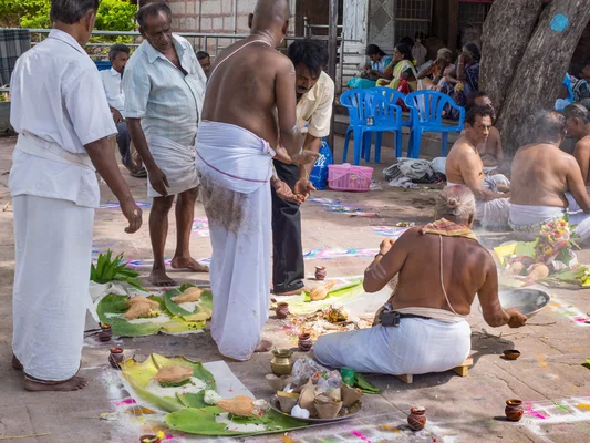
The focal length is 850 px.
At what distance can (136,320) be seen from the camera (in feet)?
18.1

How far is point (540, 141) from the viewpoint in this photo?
24.8ft

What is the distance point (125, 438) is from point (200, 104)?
9.74 ft

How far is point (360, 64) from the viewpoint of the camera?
1622cm

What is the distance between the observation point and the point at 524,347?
5.25 metres

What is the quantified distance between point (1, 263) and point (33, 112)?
307 cm

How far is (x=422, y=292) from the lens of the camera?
4512 millimetres

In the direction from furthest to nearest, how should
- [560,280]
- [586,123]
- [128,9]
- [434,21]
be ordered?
[128,9]
[434,21]
[586,123]
[560,280]

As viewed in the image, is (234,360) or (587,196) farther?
(587,196)

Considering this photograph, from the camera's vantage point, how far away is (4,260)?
6886 mm

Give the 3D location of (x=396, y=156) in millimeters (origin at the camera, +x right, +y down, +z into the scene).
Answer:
(1525, -970, 12741)

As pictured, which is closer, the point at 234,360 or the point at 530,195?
the point at 234,360

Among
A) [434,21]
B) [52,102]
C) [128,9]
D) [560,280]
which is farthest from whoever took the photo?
[128,9]

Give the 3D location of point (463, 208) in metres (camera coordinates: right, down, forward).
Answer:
(0.89, -0.07, 4.50)

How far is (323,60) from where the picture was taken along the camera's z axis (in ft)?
18.5

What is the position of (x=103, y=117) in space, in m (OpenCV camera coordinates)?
(-0.92, -0.50, 4.11)

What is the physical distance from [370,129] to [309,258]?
5.23 meters

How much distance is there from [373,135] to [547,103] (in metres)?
4.92

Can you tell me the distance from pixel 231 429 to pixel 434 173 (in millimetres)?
7516

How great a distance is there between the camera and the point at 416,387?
461 centimetres

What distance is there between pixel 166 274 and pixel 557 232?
318 cm

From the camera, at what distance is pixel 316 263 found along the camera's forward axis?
23.3 ft

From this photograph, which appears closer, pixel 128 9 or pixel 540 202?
pixel 540 202
